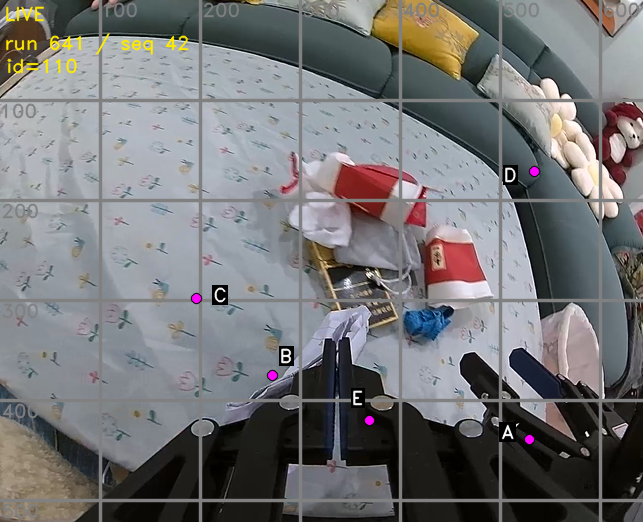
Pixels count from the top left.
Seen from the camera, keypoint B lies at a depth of 19.9cm.
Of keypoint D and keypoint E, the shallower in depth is keypoint E.
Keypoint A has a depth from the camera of 8.4cm.
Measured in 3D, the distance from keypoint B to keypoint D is 117.4cm.
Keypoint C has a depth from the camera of 20.5cm.
